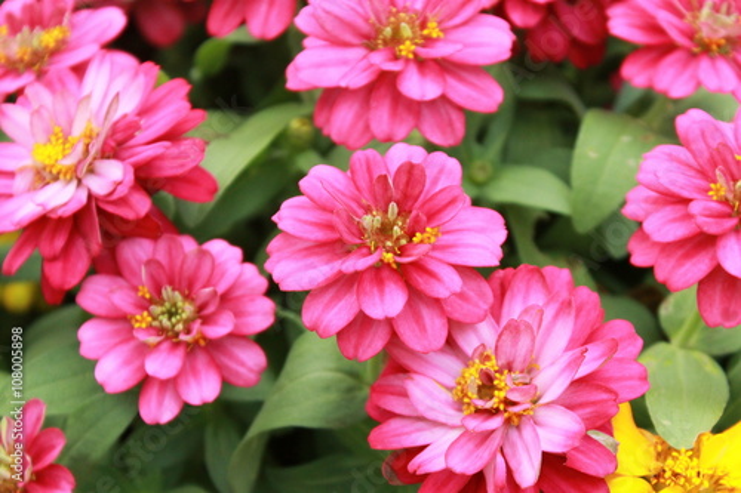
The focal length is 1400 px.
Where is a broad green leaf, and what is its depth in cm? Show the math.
Pixel: (237, 148)
Opposite edges: (181, 212), (286, 102)
Size in the image = √((286 - 181)² + (212 - 102)²) = 152 px
Physical size ≈ 3.9 cm
Distance = focal length × physical size / size in the image = 1400 × 3.9 / 152 = 35.9 cm
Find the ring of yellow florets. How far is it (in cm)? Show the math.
Pixel: (391, 233)
Opposite edges: (360, 227), (436, 240)
Size in the image = √((436 - 360)² + (240 - 227)²) = 77 px
Physical size ≈ 1.6 cm
Distance = focal length × physical size / size in the image = 1400 × 1.6 / 77 = 29.1 cm
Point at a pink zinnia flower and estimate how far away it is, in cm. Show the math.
Pixel: (387, 250)
Opposite edges: (268, 253), (503, 242)
Size in the image = √((503 - 268)² + (253 - 242)²) = 235 px
Physical size ≈ 4.8 cm
Distance = focal length × physical size / size in the image = 1400 × 4.8 / 235 = 28.6 cm
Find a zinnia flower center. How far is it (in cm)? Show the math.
Pixel: (489, 388)
Opposite edges: (461, 372), (531, 413)
Size in the image = √((531 - 461)² + (413 - 372)²) = 81 px
Physical size ≈ 1.7 cm
Distance = focal length × physical size / size in the image = 1400 × 1.7 / 81 = 29.4 cm
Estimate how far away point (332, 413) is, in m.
0.326
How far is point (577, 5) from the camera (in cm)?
37.6
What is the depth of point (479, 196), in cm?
35.7
